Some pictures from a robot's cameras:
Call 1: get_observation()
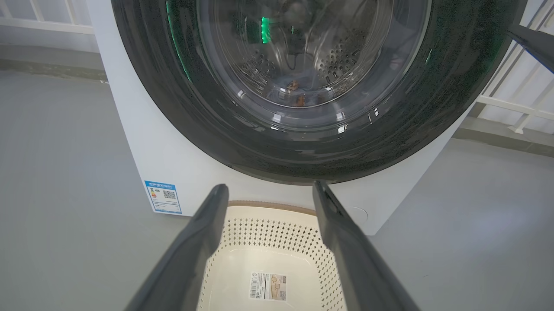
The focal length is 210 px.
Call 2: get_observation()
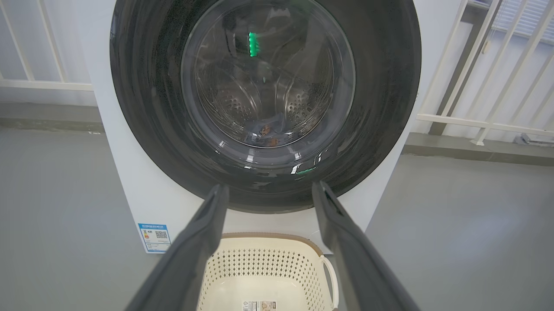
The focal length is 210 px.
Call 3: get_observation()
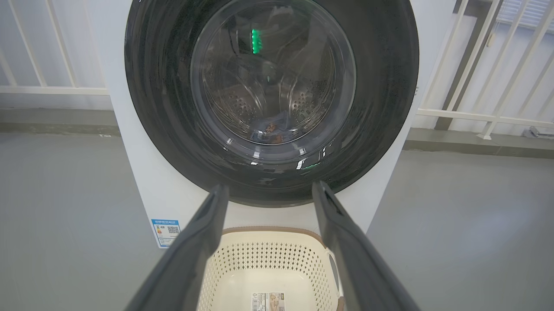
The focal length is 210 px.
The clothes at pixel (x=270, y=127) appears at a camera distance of 0.450 meters.
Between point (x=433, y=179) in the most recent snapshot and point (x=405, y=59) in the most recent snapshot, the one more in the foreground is point (x=405, y=59) in the most recent snapshot.
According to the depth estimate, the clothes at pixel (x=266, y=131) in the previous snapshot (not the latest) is 0.435 meters from the camera.
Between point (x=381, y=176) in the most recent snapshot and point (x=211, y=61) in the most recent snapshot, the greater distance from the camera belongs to point (x=381, y=176) in the most recent snapshot.
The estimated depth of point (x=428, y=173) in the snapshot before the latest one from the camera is 1.135 meters.
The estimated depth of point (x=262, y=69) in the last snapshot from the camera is 0.396 meters.
